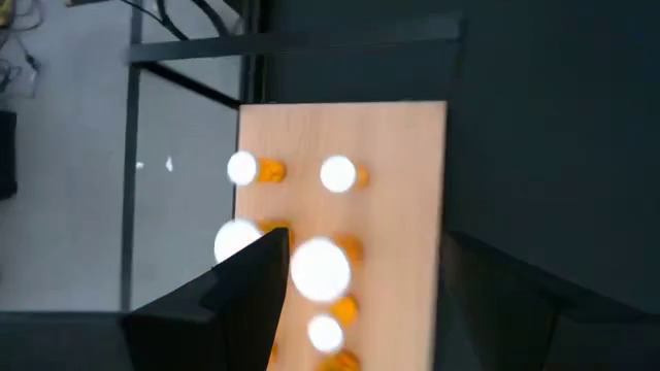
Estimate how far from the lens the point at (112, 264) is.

Approximately 156.9 cm.

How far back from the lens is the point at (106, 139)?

158.4 cm or so.

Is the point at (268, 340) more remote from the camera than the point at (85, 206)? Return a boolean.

False

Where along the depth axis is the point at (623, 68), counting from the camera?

Maybe 27.0 cm.

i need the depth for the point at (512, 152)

About 29.5 cm.

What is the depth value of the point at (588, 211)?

The depth is 27.7 cm.

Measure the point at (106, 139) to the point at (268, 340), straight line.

Approximately 186.0 cm.

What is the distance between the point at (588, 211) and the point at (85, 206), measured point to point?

It comes to 196.7 cm.

